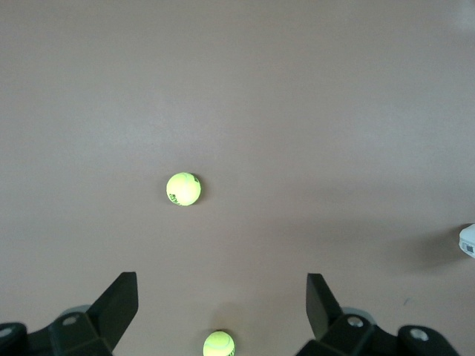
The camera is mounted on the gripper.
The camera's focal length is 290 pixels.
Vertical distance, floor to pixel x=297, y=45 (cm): 0.0
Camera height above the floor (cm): 61.3
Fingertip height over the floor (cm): 45.5
